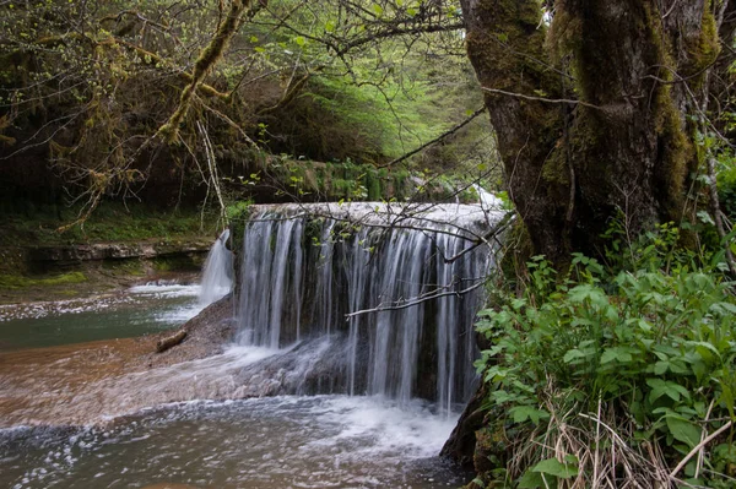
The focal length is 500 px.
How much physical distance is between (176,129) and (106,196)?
10.3 m

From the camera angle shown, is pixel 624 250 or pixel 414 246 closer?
pixel 624 250

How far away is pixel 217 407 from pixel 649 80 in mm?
5040

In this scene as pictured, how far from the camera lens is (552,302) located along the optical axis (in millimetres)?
2619

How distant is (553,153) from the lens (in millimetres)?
3180

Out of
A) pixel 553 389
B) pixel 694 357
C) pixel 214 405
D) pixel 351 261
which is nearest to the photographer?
pixel 694 357

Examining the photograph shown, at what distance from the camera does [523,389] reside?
2.29 metres

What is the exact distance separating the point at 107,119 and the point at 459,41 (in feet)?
20.1

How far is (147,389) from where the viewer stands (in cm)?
581

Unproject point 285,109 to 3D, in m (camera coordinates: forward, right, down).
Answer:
(15.78, -2.64, -4.30)

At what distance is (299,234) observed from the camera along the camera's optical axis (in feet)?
26.1

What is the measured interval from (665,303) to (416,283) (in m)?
3.35

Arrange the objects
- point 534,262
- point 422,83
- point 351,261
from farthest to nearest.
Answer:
point 422,83, point 351,261, point 534,262

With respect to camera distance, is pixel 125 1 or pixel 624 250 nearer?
pixel 624 250

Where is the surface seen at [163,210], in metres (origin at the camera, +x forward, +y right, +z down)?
(15.12, -6.24, -1.05)

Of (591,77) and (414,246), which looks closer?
(591,77)

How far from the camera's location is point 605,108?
273 centimetres

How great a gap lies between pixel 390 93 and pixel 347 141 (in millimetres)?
3743

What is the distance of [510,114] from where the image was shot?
3303 millimetres

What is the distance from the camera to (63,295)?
1138 cm

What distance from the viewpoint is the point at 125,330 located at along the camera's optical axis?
346 inches

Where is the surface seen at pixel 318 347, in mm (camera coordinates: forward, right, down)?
(6805, -683, 1416)

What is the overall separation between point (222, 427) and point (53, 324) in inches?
244
